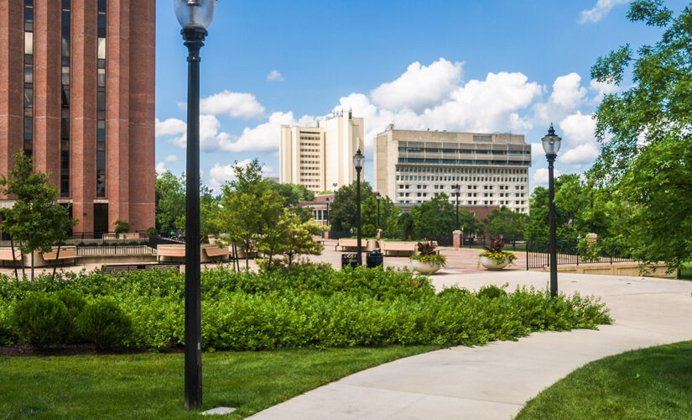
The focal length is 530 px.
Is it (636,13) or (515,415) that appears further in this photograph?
(636,13)

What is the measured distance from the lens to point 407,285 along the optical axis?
13.3 m

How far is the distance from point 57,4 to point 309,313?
49967 millimetres

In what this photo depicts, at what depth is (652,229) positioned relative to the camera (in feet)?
21.2

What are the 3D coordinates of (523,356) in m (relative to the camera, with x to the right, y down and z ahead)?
(2.77, 2.28, 8.20)

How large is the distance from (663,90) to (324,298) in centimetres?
747

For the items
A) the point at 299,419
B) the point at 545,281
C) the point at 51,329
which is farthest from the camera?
the point at 545,281

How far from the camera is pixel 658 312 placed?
14508 mm

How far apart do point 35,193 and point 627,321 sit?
1718cm

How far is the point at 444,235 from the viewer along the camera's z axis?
200 feet

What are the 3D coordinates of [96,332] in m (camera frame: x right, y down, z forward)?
(-3.81, 1.86, 8.05)

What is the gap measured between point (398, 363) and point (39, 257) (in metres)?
25.5

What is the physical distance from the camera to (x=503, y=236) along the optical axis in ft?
242

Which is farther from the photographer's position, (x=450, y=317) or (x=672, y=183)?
(x=450, y=317)

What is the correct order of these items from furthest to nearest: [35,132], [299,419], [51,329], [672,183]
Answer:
[35,132], [51,329], [672,183], [299,419]

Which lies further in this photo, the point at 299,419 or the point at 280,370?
the point at 280,370

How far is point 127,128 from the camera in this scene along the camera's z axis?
5009 centimetres

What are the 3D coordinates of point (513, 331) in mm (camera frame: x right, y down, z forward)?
(3247, 2346, 10203)

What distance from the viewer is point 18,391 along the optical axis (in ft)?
18.9

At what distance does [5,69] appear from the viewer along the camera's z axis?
150 feet

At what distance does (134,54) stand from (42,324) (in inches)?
1926

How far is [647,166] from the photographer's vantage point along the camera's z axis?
6.05m

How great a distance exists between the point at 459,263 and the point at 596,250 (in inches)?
897
